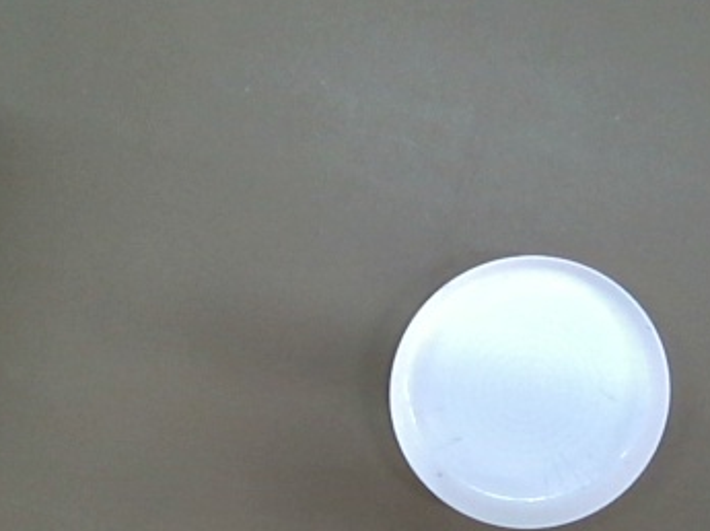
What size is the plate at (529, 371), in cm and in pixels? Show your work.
True span ~ 18.6 cm
Edges: (389, 392), (669, 392)
Span in pixels = 669 - 389 = 280 px
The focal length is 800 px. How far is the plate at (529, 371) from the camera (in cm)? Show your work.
Depth = focal length * true span / span in pixels = 800 * 18.6 / 280 = 53.1 cm
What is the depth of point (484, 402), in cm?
54.2
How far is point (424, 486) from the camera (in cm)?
55.9
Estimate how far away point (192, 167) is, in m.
0.53
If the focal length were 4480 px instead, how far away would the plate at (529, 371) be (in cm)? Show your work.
Depth = focal length * true span / span in pixels = 4480 * 18.6 / 280 = 297.6 cm
